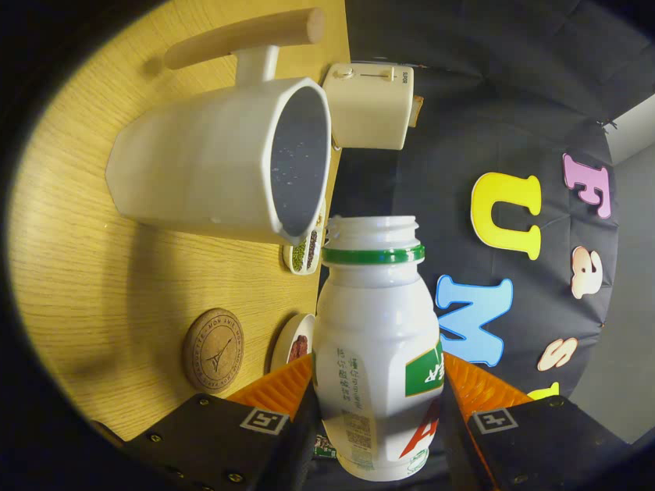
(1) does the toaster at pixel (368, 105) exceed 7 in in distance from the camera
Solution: Yes.
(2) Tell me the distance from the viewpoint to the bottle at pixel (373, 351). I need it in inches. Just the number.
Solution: 3.2
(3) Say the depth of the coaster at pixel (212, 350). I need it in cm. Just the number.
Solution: 19.8
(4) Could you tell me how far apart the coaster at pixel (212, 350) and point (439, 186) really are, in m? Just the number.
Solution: 0.782
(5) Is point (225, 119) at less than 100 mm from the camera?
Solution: Yes.
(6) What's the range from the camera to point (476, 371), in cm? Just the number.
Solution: 9.4
